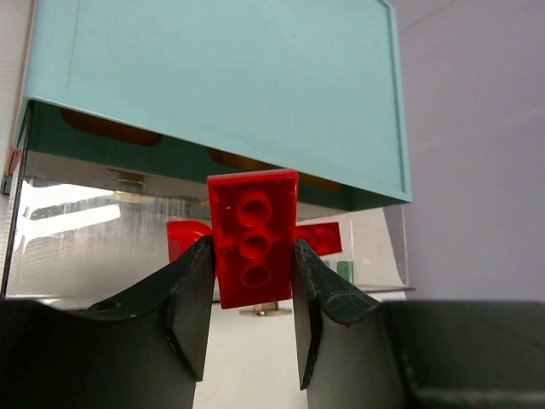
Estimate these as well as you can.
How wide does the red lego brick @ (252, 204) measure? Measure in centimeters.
3.2 cm
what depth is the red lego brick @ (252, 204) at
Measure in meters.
0.126 m
